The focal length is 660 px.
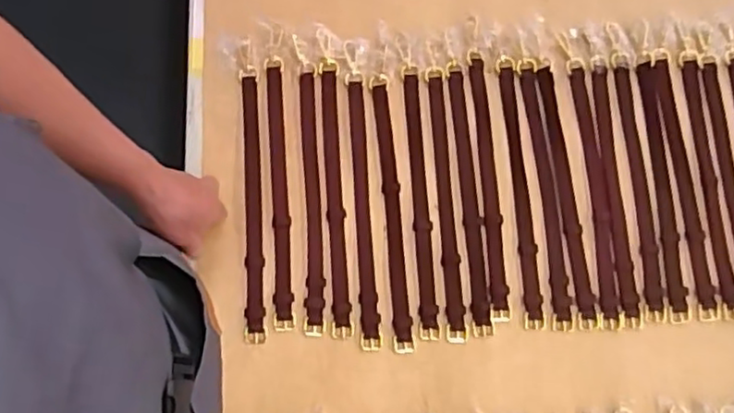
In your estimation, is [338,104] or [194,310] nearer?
[194,310]

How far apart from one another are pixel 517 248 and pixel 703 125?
0.852 feet

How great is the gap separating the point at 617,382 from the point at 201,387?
42.3 centimetres

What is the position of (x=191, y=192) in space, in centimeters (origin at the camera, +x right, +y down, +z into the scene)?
(-16.3, -1.2, 61.5)

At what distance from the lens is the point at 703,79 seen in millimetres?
752

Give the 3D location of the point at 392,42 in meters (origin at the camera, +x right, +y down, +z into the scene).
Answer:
(0.028, -0.180, 0.738)

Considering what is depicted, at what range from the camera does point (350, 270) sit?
2.272ft

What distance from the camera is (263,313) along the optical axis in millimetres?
665

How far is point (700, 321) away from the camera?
0.688m

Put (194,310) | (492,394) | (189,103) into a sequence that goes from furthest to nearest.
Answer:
1. (189,103)
2. (492,394)
3. (194,310)

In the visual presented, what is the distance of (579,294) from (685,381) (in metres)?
0.133

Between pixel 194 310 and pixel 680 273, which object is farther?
pixel 680 273

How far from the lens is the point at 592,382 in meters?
0.665

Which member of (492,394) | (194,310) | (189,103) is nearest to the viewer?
(194,310)

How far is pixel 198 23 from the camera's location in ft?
2.507

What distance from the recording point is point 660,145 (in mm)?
742

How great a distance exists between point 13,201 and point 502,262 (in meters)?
0.512

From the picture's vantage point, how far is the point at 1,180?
0.284 m

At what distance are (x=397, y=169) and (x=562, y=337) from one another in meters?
0.247

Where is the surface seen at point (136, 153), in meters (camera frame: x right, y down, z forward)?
(-0.197, -0.044, 0.567)

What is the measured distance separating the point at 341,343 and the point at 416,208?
0.163 meters

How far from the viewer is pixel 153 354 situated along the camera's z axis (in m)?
0.373

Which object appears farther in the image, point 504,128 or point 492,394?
point 504,128
